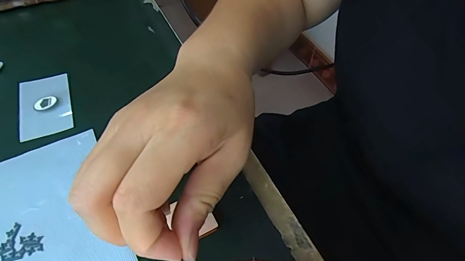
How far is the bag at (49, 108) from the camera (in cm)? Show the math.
Opposite edges: (66, 74), (20, 142)
Physical size ≈ 7.3 cm
Size in pixels = √((66 - 20)² + (142 - 74)²) = 82 px
Focal length ≈ 320 px
Distance = focal length × physical size / size in pixels = 320 × 7.3 / 82 = 28.5 cm
